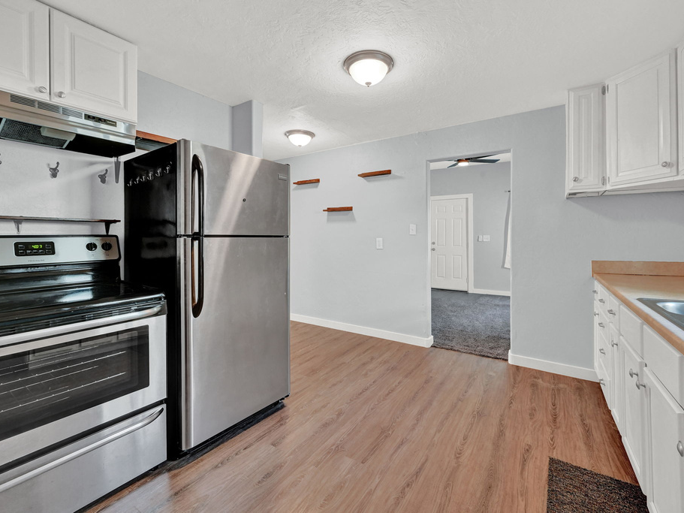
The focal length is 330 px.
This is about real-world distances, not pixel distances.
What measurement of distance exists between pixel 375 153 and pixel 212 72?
2.15 m

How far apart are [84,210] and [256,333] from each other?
1.29m

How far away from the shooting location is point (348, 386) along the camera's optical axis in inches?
107

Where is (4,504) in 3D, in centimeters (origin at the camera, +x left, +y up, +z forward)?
(125, -92, 123)

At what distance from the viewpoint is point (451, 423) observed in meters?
2.19

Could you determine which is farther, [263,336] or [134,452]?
[263,336]

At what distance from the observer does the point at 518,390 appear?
8.65ft

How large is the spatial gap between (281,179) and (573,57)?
2.08m

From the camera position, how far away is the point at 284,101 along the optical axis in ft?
9.41

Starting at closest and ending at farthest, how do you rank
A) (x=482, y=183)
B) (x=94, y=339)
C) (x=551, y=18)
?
(x=94, y=339) → (x=551, y=18) → (x=482, y=183)

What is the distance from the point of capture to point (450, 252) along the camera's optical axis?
709 centimetres

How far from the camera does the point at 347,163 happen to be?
4.27 meters

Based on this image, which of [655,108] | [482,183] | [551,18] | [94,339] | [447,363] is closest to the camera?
[94,339]

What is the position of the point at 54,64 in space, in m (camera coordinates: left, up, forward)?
(1.45, 0.97, 1.66)

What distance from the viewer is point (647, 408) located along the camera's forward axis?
4.41 ft

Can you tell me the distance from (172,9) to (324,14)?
0.79 m

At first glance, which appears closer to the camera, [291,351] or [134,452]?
[134,452]

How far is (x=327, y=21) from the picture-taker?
5.95ft

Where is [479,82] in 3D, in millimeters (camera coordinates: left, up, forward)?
(-1041, 1319, 2492)

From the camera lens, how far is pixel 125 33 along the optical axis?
1.91 meters

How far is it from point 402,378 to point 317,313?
1990mm

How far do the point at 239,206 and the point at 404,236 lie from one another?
2.26 meters
